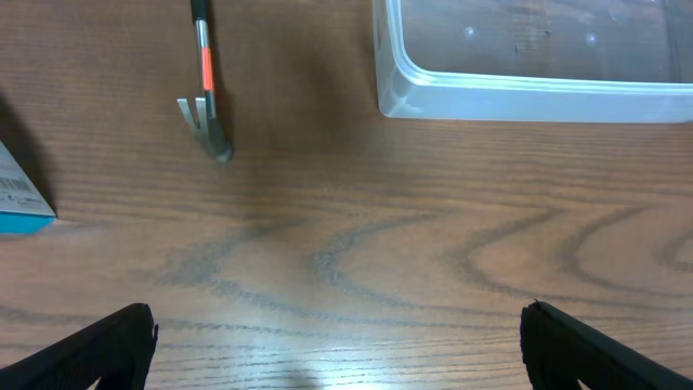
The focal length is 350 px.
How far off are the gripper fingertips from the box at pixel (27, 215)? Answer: Approximately 24.0 centimeters
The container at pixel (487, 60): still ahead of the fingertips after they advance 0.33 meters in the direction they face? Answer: No
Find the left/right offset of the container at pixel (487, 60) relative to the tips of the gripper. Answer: Right 12.2 centimeters
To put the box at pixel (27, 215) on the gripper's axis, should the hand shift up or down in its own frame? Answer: Down
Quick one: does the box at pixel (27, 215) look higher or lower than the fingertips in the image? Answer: Higher
